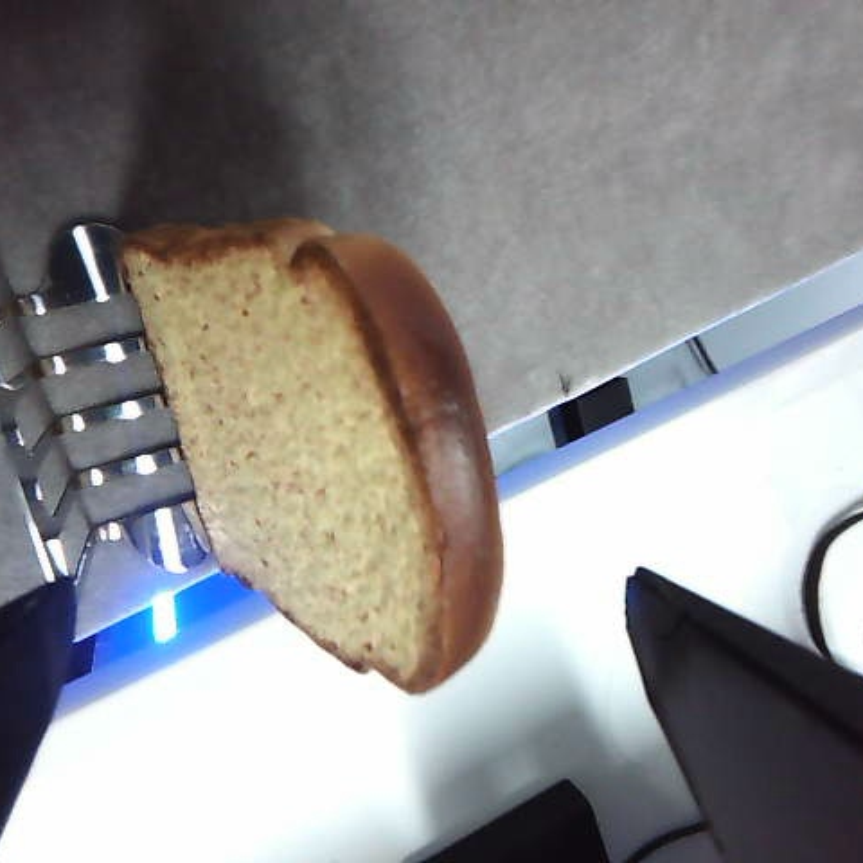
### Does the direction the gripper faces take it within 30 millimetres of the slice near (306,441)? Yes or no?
yes

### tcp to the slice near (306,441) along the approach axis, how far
53 millimetres

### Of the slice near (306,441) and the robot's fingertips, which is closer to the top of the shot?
the slice near (306,441)

